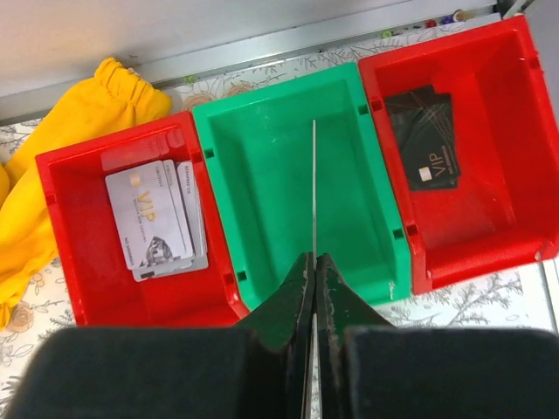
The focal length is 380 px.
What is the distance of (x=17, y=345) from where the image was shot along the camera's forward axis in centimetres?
37.4

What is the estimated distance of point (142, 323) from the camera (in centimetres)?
34.2

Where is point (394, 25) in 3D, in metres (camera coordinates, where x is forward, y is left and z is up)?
(0.335, -0.105, 0.167)

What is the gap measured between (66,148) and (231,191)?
123 mm

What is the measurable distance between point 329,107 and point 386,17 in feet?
0.34

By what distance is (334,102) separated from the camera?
304 millimetres

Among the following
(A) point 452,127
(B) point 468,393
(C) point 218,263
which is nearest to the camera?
(B) point 468,393

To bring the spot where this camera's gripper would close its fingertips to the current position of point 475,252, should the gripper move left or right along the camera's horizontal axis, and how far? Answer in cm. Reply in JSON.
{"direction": "right", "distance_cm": 14.1}

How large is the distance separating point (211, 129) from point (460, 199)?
0.22 metres

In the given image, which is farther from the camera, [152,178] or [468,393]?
[152,178]

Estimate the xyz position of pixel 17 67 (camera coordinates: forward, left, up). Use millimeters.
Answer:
(336, 216, 118)

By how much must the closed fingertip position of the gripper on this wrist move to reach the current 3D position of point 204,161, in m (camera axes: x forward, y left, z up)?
(0.126, 0.067, 0.054)

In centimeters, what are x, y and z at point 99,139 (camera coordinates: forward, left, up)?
(28.9, 13.0, 5.1)

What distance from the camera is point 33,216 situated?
320mm

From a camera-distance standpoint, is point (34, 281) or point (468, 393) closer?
point (468, 393)

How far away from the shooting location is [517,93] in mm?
267

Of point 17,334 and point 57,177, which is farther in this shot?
point 17,334

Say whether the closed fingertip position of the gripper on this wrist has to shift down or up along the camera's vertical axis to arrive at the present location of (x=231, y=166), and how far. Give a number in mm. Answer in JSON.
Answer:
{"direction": "up", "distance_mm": 53}

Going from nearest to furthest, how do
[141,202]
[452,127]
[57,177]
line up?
[57,177]
[452,127]
[141,202]

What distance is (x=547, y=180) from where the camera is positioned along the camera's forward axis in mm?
255

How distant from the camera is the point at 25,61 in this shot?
32.8cm

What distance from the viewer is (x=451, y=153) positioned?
0.32 metres

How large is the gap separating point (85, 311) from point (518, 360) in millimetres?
306

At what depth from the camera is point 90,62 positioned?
34.7 cm

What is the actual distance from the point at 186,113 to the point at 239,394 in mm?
267

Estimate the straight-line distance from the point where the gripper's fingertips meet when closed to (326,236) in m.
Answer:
0.19

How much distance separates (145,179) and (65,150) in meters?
0.07
